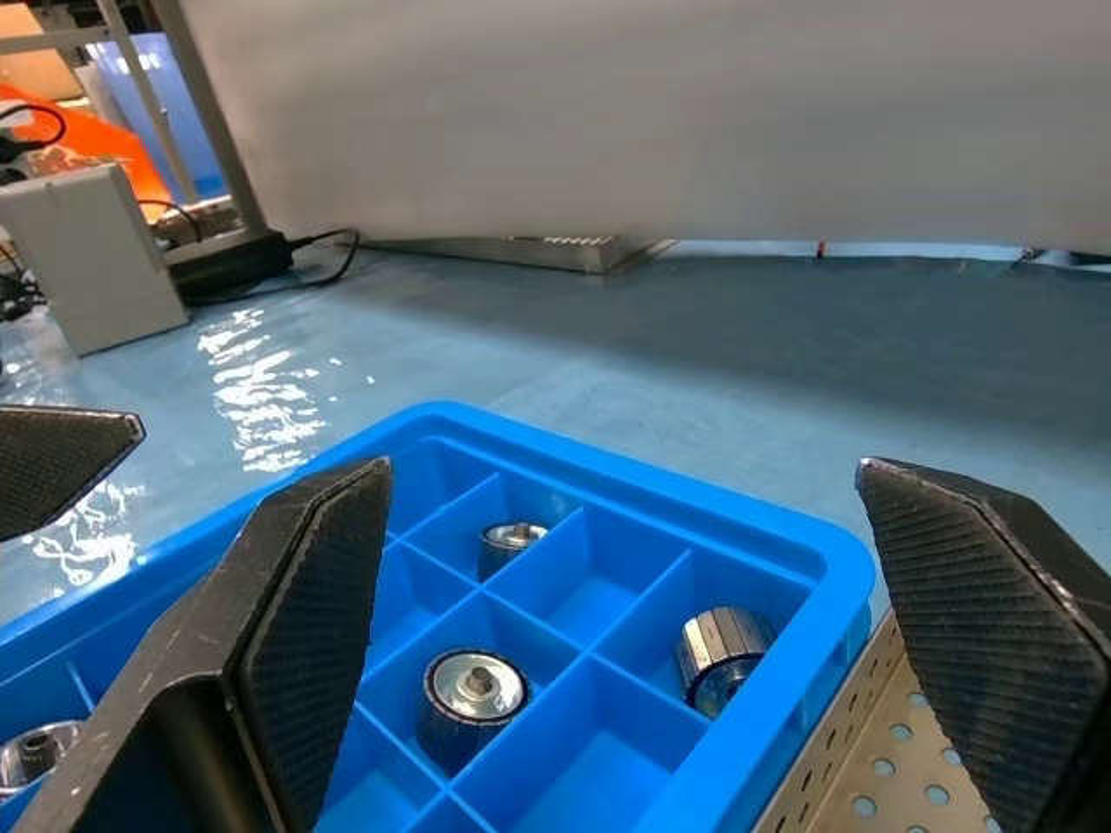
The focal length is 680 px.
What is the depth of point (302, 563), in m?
0.070
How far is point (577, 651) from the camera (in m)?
0.206
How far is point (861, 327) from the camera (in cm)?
44.8
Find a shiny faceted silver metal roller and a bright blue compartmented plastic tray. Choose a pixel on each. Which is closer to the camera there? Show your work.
Shiny faceted silver metal roller: at (723, 642), depth ≈ 19.6 cm
Bright blue compartmented plastic tray: at (646, 547), depth ≈ 24.5 cm
Comparison: 19.6 < 24.5
Closer: shiny faceted silver metal roller
